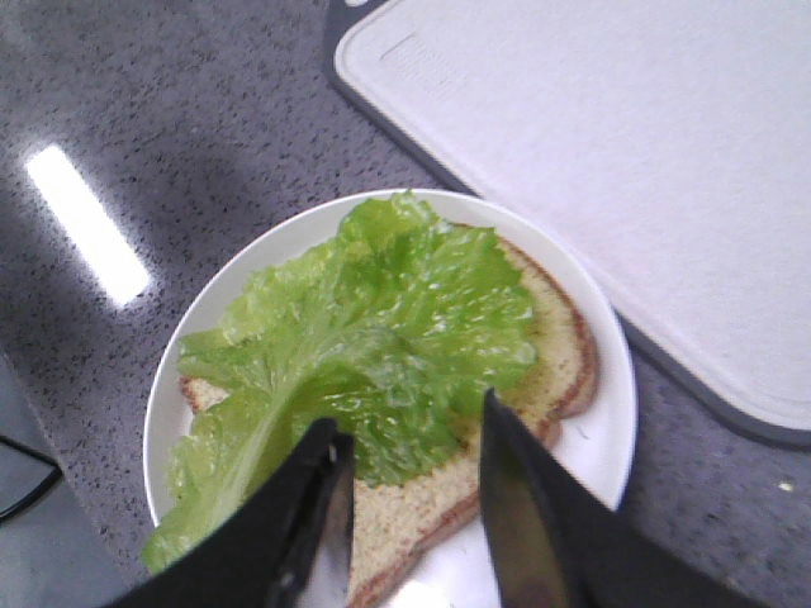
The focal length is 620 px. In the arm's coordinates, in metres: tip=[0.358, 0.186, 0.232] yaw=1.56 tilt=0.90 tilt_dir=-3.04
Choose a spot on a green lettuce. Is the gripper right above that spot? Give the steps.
Green lettuce: at (384, 329)
Spot straight below the gripper: (465, 551)
Offset right in the image ≈ -0.021 m
Offset up in the image ≈ 0.067 m
Image right, in the arm's axes = (cos(yaw), sin(yaw)) = (cos(1.56), sin(1.56)) = (0.011, 1.000)
Image up, in the arm's axes = (-sin(yaw), cos(yaw)) = (-1.000, 0.011)
Move = offset right × image right + offset up × image up = -0.021 × (0.011, 1.000) + 0.067 × (-1.000, 0.011) = (-0.067, -0.020) m
New position = tip + move = (0.358, 0.186) + (-0.067, -0.020) = (0.291, 0.166) m
Distance to move = √((-0.067)² + (-0.020)²) = 0.070 m
Lined up (within 0.02 m)? 0.070 ≥ 0.02, so no
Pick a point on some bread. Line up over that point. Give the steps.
Bread: at (401, 519)
Spot straight below the gripper: (465, 551)
Offset right in the image ≈ -0.019 m
Offset up in the image ≈ 0.009 m
Image right, in the arm's axes = (cos(yaw), sin(yaw)) = (cos(1.56), sin(1.56)) = (0.011, 1.000)
Image up, in the arm's axes = (-sin(yaw), cos(yaw)) = (-1.000, 0.011)
Move = offset right × image right + offset up × image up = -0.019 × (0.011, 1.000) + 0.009 × (-1.000, 0.011) = (-0.009, -0.019) m
New position = tip + move = (0.358, 0.186) + (-0.009, -0.019) = (0.349, 0.167) m
Distance to move = √((-0.009)² + (-0.019)²) = 0.021 m
Lined up already (within 0.02 m)? 0.021 ≥ 0.02, so no
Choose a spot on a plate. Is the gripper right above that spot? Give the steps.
Plate: at (596, 449)
Spot straight below the gripper: (465, 551)
Offset right in the image ≈ 0.047 m
Offset up in the image ≈ 0.030 m
Image right, in the arm's axes = (cos(yaw), sin(yaw)) = (cos(1.56), sin(1.56)) = (0.011, 1.000)
Image up, in the arm's axes = (-sin(yaw), cos(yaw)) = (-1.000, 0.011)
Move = offset right × image right + offset up × image up = 0.047 × (0.011, 1.000) + 0.030 × (-1.000, 0.011) = (-0.029, 0.047) m
New position = tip + move = (0.358, 0.186) + (-0.029, 0.047) = (0.329, 0.233) m
Distance to move = √((-0.029)² + 0.047²) = 0.055 m
Lined up (within 0.02 m)? 0.055 ≥ 0.02, so no
